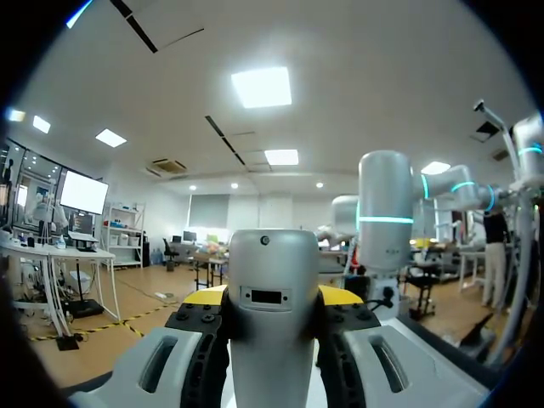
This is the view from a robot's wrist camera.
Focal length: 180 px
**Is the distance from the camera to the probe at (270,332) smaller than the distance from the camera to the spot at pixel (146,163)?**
Yes.

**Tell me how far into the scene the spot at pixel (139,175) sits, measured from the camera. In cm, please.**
Approx. 391.1 centimeters.

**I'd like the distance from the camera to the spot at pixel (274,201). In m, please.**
Approx. 5.246 meters.

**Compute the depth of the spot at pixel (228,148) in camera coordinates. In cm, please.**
Approx. 310.7 centimeters.

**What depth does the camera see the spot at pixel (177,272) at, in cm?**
Approx. 394.7 centimeters.

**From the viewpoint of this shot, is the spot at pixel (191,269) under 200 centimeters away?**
No.

